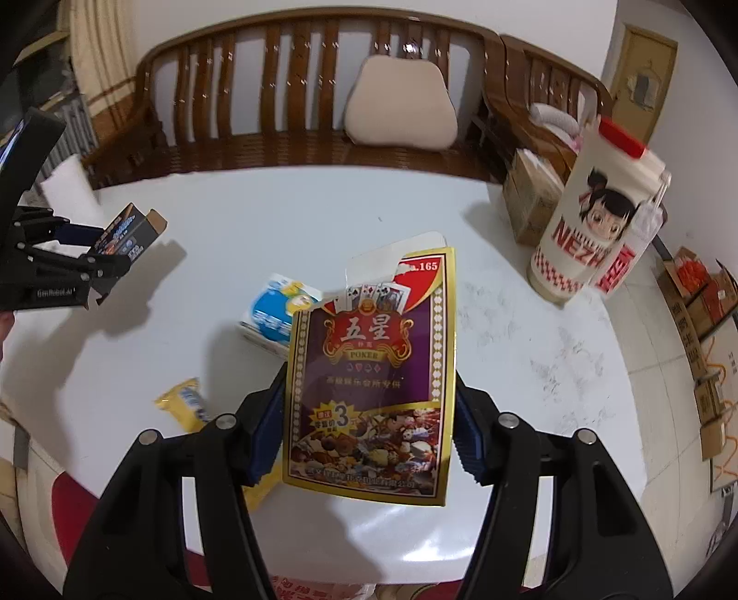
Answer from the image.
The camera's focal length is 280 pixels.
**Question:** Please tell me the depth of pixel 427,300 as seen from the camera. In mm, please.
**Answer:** I'd say 87mm.

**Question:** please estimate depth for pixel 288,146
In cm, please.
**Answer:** 93.6cm from the camera.

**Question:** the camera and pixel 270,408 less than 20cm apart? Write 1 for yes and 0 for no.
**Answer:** 1

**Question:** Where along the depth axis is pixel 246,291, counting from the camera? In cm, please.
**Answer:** 25.1cm.

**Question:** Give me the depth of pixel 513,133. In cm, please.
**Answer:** Roughly 70.8cm from the viewpoint.

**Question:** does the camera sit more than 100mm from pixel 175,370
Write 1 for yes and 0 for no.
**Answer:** 1

